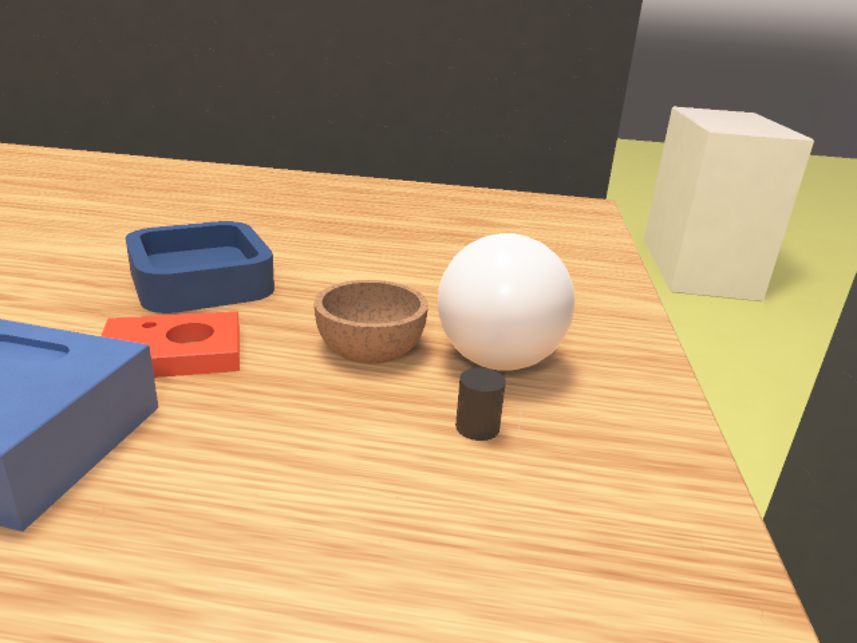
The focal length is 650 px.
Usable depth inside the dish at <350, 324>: 22 mm
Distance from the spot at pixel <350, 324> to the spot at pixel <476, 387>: 74 mm
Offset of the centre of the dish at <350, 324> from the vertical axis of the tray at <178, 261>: 133 mm
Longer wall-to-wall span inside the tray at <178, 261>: 67 mm
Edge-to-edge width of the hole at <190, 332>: 22 mm
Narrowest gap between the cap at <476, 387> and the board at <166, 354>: 108 mm
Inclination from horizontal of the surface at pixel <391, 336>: 85 degrees
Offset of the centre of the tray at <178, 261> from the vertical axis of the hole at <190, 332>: 93 mm
